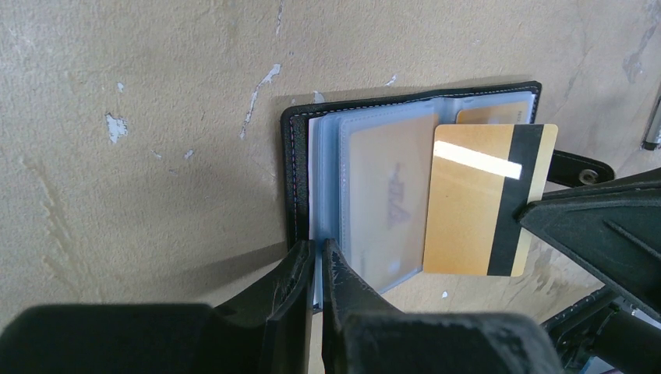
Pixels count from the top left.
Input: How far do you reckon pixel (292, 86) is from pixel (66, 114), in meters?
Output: Approx. 0.071 m
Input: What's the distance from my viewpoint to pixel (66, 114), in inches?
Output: Approx. 3.8 in
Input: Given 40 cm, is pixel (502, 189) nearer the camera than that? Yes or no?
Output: Yes
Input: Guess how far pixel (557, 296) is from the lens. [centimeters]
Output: Approx. 33.4 cm
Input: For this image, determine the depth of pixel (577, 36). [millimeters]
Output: Approx. 206 mm
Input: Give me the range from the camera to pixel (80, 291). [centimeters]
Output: Approx. 11.3 cm
